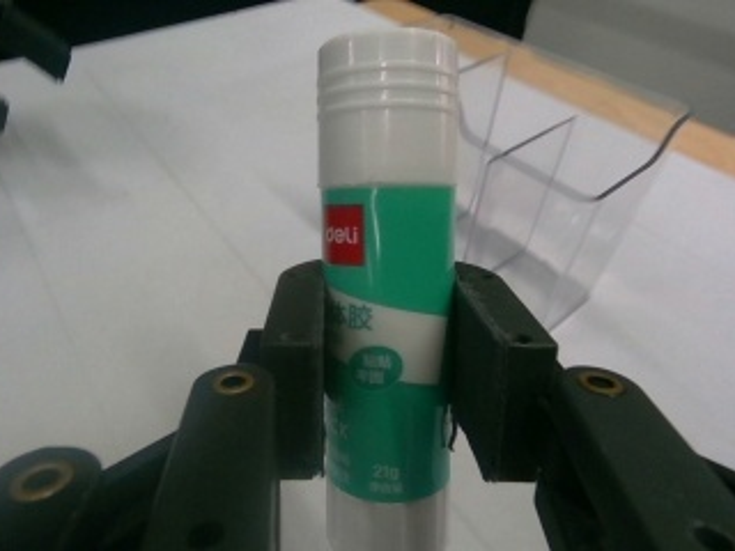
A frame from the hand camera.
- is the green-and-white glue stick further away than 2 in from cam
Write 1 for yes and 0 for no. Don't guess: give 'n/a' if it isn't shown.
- 1
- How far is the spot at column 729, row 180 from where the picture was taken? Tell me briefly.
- Roughly 13.4 in from the viewpoint.
